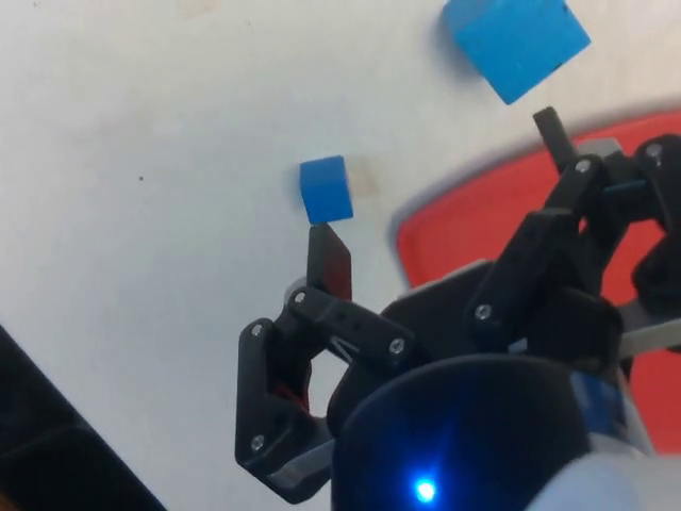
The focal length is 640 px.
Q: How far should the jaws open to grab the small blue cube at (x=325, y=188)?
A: about 2.9 cm
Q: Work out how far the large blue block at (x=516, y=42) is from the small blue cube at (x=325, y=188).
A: about 13.7 cm
